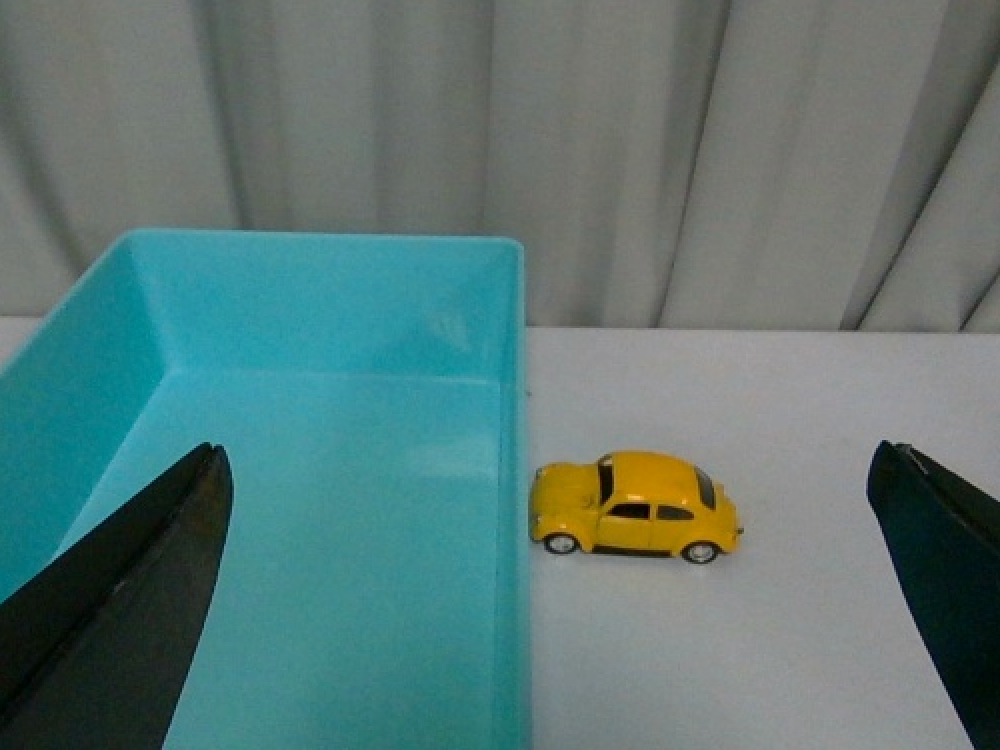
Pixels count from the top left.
So in this frame, is the gripper off to the left or the right of the teal bin at x=319, y=247?
A) left
B) right

B) right

Quick check: is the whole yellow beetle toy at x=635, y=509 to the left of the end effector?
A) No
B) Yes

A) No

in the photo, does the whole yellow beetle toy at x=635, y=509 have to go down or up to get to the teal bin at x=319, y=247?
A) up
B) down

A) up

